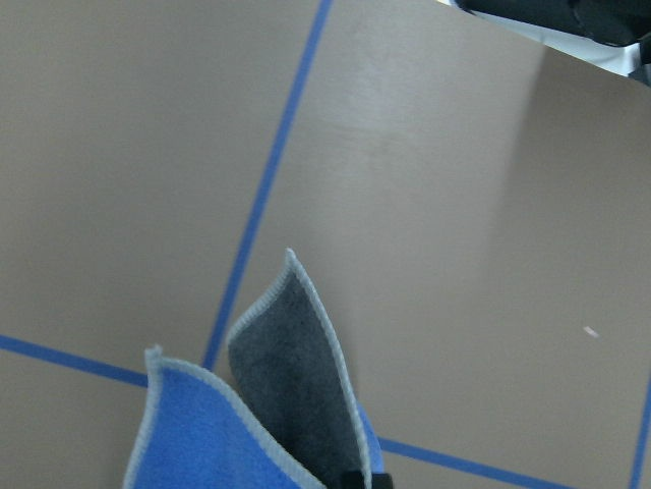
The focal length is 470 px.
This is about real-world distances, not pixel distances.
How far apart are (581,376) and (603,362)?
2.7 cm

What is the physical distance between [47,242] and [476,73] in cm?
39.9

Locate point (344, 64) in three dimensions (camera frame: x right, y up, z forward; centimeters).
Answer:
(1.6, 15.9, 42.0)

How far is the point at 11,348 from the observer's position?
14.05 inches

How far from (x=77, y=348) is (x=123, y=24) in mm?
266

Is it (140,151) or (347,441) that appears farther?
(140,151)

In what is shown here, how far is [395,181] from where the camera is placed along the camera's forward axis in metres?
0.419

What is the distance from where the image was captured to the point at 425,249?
1.374 feet

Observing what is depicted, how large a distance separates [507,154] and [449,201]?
7.4cm

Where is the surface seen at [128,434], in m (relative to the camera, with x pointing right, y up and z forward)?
(-0.154, -0.149, 0.366)

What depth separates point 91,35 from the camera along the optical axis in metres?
0.385

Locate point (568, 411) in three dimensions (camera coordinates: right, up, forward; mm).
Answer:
(220, -153, 429)

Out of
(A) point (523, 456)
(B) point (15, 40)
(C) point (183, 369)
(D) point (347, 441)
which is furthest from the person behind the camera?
(A) point (523, 456)

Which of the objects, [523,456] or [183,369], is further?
[523,456]

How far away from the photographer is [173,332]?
377 millimetres

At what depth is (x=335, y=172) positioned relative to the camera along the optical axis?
0.411 meters

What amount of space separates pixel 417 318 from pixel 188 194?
222 millimetres

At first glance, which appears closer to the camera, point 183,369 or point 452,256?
point 183,369

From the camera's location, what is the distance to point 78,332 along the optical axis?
36.6 cm

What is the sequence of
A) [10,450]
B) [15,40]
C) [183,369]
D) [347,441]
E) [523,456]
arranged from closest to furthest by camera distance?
[347,441]
[183,369]
[10,450]
[15,40]
[523,456]

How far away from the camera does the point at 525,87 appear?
0.449 m

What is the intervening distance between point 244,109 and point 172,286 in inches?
6.31

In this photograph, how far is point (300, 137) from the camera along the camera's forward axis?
0.408 m
